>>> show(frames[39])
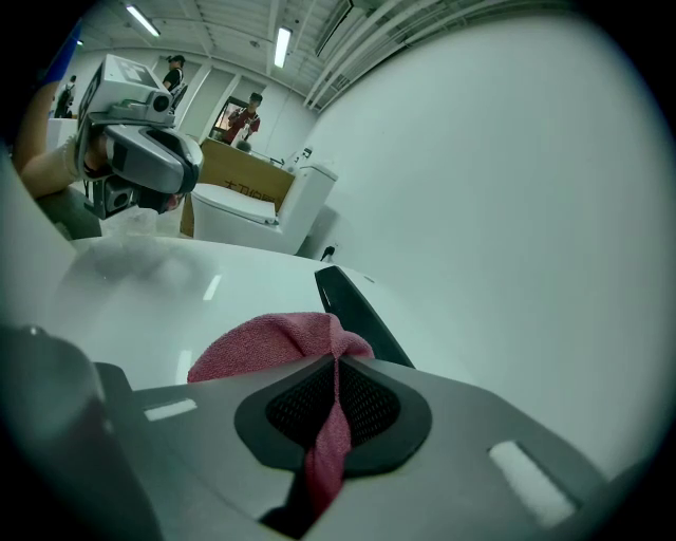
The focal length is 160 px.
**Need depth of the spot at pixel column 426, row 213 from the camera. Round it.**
15 inches

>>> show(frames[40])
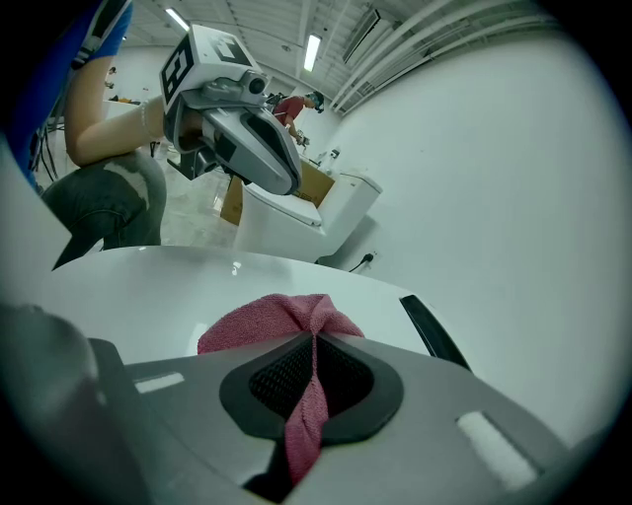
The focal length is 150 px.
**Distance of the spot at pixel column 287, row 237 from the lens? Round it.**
27 inches

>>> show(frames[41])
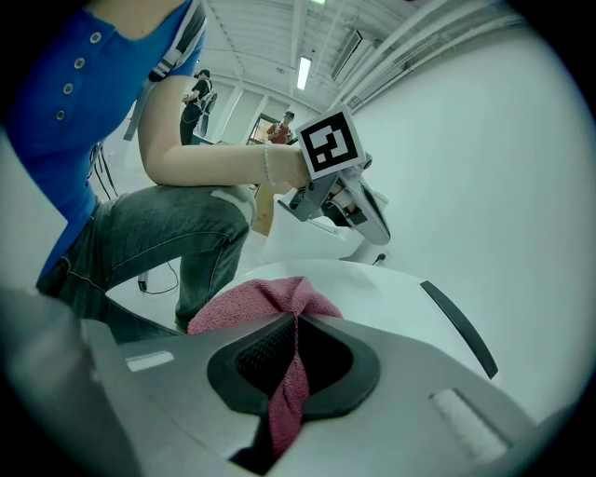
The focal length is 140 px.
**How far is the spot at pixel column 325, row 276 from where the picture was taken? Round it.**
8 inches

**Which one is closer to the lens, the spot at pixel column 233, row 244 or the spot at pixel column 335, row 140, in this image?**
The spot at pixel column 335, row 140

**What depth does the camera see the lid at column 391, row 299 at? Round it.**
8 inches

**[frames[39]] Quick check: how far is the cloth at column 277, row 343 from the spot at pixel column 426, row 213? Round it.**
18 inches

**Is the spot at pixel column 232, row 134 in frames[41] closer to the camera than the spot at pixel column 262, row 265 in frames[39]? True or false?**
False

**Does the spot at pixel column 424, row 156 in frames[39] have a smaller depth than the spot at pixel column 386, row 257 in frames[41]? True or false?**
True

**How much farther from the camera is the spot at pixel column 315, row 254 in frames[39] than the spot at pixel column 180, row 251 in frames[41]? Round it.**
24 inches

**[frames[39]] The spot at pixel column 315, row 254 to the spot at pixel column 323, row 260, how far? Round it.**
5 inches

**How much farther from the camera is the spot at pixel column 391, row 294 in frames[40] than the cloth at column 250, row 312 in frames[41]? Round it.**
6 inches

